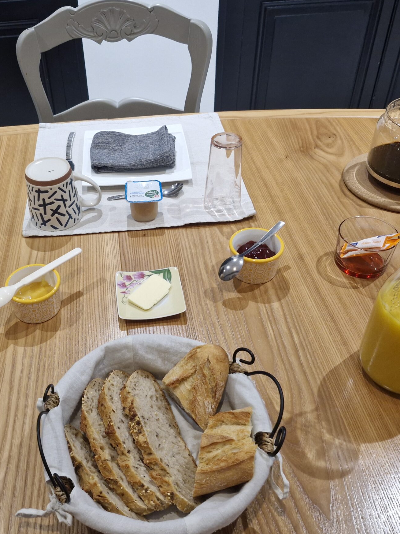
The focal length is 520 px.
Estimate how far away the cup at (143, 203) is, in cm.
92.4
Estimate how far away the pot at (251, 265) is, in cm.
79.8
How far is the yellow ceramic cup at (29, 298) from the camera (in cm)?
76.2
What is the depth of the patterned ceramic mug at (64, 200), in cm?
91.5
